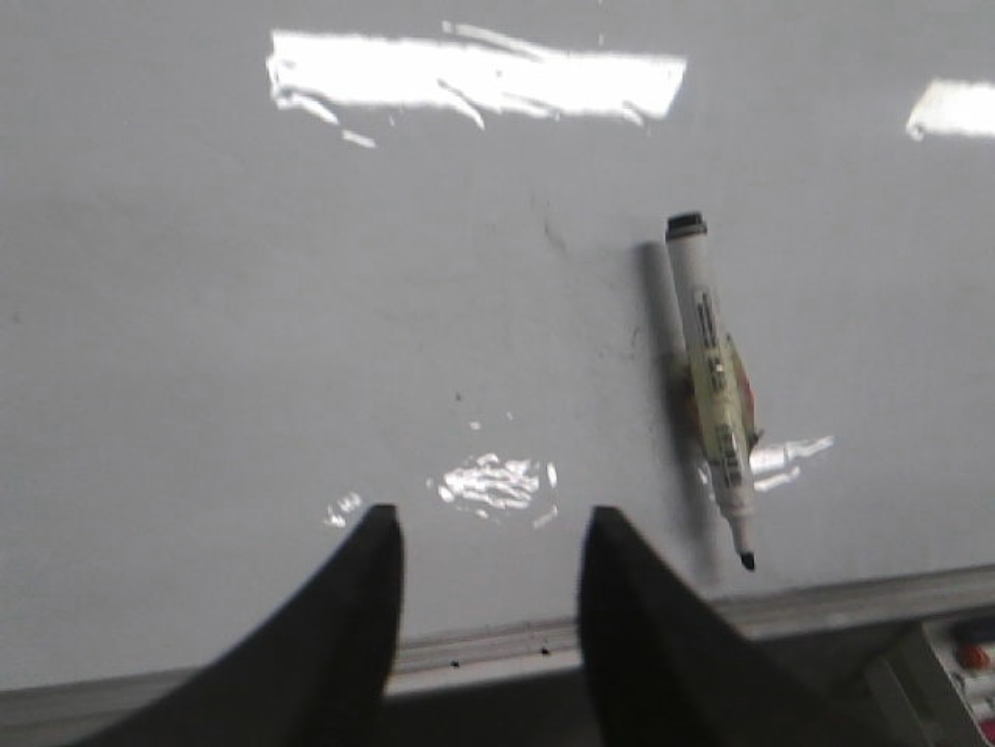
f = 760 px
<question>In 3D, how far are the fingertips from the marker at (723, 400) in cm? Leave out the unit.</question>
<answer>18.4</answer>
